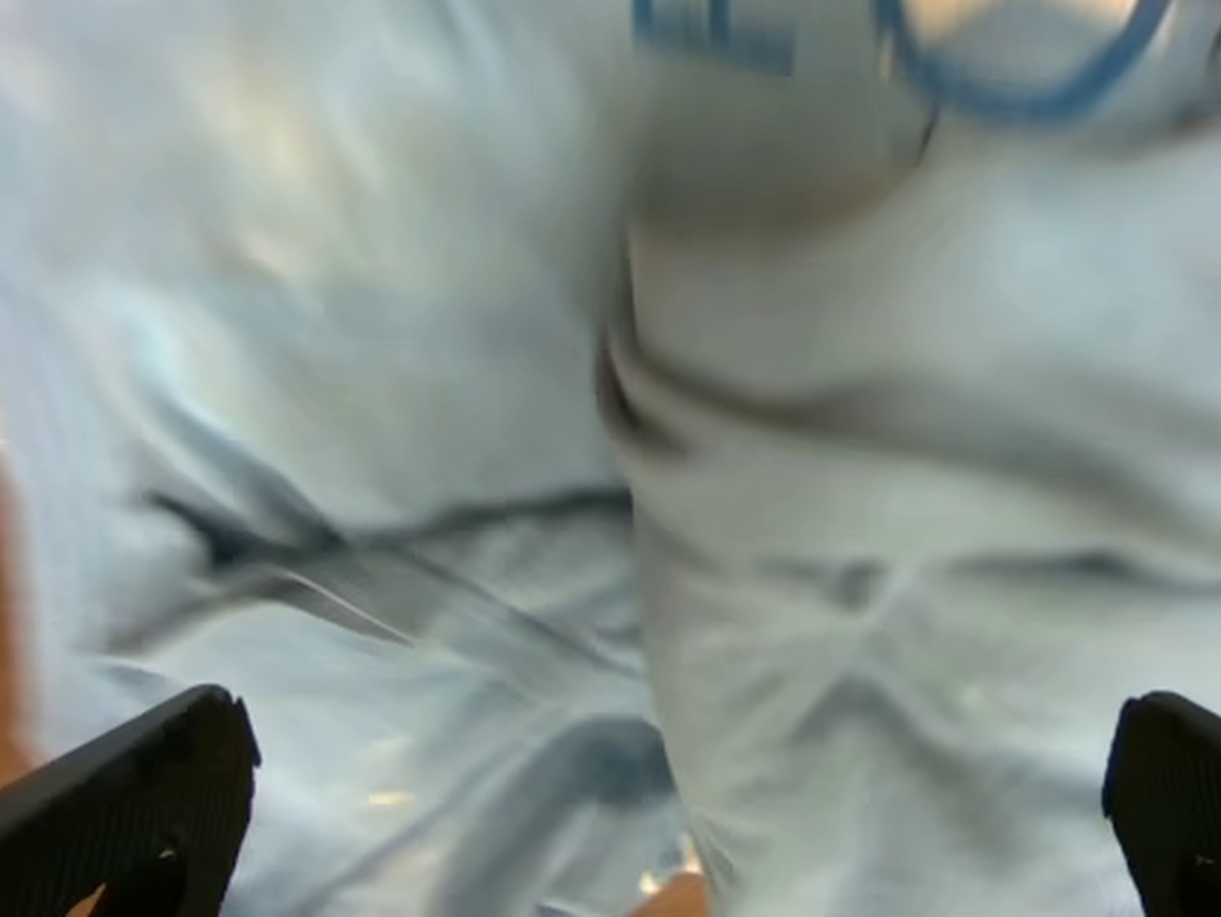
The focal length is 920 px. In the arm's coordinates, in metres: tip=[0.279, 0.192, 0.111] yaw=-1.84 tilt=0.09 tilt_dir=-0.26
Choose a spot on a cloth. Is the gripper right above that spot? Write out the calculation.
Cloth: pixel (274, 137)
Spot straight below the gripper: (682, 448)
Offset right in the picture ≈ -0.081 m
Offset up in the picture ≈ 0.052 m
Picture right, in the arm's axes = (cos(yaw), sin(yaw)) = (cos(-1.84), sin(-1.84)) = (-0.266, -0.964)
Picture up, in the arm's axes = (-sin(yaw), cos(yaw)) = (0.964, -0.266)
Move = offset right · picture right + offset up · picture up = -0.081 · (-0.266, -0.964) + 0.052 · (0.964, -0.266) = (0.072, 0.064) m
Goal = tip + move = (0.279, 0.192) + (0.072, 0.064) = (0.351, 0.256) m
Length of the move = √(0.072² + 0.064²) = 0.096 m
Lined up (within 0.02 m)? 0.096 ≥ 0.02, so no
